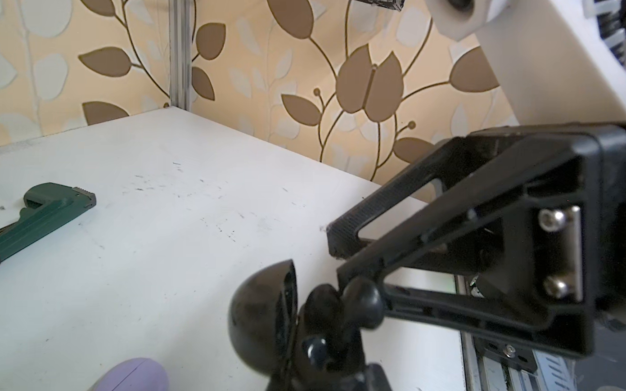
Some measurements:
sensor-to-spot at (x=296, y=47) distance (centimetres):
69.9
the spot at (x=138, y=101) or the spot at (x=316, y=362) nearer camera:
spot at (x=316, y=362)
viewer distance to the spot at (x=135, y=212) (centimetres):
42.2
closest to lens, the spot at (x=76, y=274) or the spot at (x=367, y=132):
spot at (x=76, y=274)
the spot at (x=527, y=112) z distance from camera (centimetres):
12.8
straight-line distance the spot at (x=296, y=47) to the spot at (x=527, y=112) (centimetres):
64.8
